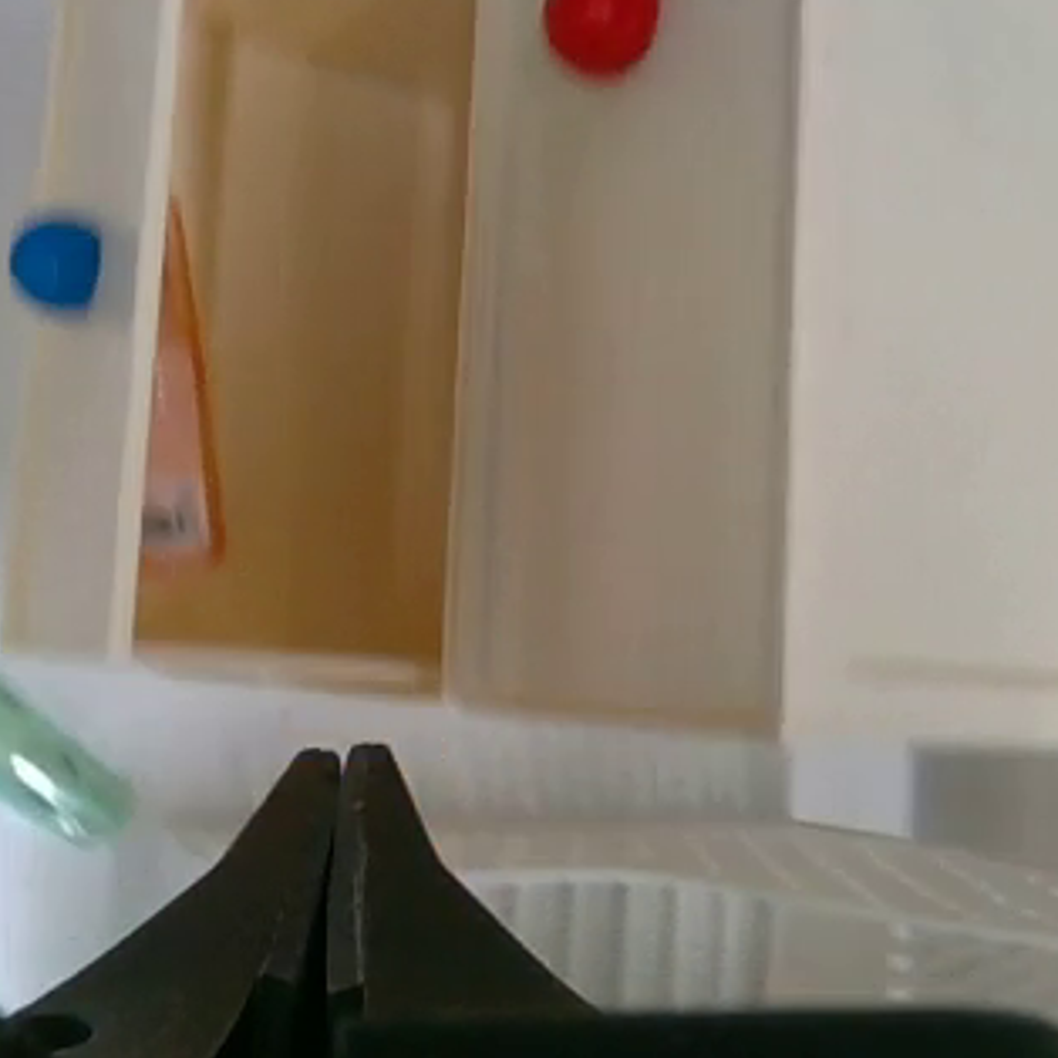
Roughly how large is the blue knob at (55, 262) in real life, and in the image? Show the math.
Actual size ≈ 1.7 cm
Edges: (55, 220), (55, 311)
Apparent size = 311 - 220 = 91 px
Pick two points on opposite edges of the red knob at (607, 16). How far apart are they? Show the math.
Actual size ≈ 1.8 cm
Edges: (544, 16), (658, 16)
Apparent size = 658 - 544 = 114 px
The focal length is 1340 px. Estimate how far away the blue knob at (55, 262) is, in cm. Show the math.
Distance from the camera = focal length * actual size / apparent size = 1340 * 1.7 / 91 = 25.0 cm
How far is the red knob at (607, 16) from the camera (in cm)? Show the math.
Distance from the camera = focal length * actual size / apparent size = 1340 * 1.8 / 114 = 21.2 cm
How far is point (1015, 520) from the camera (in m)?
0.199
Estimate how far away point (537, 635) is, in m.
0.218
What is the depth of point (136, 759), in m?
0.378
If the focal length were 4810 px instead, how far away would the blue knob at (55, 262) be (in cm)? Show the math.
Distance from the camera = focal length * actual size / apparent size = 4810 * 1.7 / 91 = 89.9 cm
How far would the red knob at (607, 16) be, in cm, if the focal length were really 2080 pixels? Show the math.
Distance from the camera = focal length * actual size / apparent size = 2080 * 1.8 / 114 = 32.8 cm
